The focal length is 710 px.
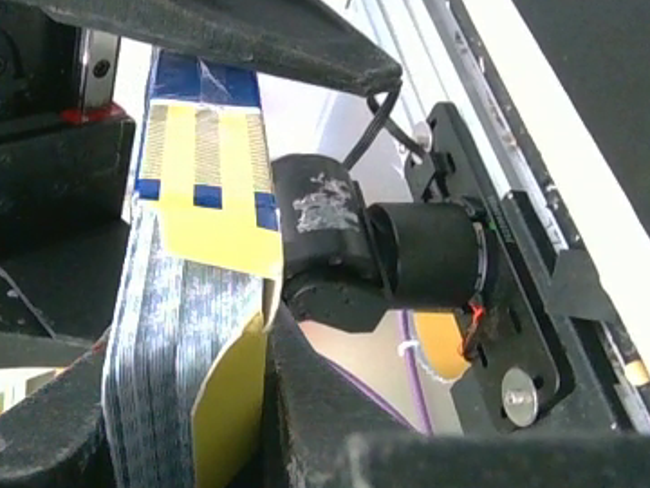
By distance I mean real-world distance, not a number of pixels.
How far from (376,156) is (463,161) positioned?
140 mm

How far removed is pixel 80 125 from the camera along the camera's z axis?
0.188m

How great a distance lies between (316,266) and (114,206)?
0.523ft

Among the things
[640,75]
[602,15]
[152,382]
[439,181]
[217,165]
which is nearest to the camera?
[152,382]

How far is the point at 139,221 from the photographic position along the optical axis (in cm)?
9.2

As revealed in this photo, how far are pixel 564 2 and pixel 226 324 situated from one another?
329 millimetres

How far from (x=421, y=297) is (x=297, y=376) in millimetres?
309

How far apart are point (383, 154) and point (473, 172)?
0.139 meters

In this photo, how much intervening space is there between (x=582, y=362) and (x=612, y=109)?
4.70 inches

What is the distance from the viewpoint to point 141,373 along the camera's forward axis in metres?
0.076

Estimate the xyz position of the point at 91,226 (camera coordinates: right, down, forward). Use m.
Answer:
(-0.070, -0.005, 0.205)

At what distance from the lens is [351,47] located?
0.476ft

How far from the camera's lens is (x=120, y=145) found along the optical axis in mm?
203

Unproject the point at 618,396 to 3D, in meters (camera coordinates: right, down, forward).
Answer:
(0.133, 0.070, 0.345)

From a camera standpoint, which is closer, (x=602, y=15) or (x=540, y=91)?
(x=602, y=15)

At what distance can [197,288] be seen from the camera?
84mm

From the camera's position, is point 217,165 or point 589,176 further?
point 589,176

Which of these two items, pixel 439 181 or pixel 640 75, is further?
pixel 439 181

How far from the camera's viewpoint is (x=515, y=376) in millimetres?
388

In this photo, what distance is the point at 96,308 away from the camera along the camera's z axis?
180mm

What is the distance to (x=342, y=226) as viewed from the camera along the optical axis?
36.4cm

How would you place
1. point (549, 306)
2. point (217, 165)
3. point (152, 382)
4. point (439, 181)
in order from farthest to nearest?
point (439, 181), point (549, 306), point (217, 165), point (152, 382)

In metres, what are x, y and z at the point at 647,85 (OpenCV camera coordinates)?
(0.134, -0.066, 0.309)
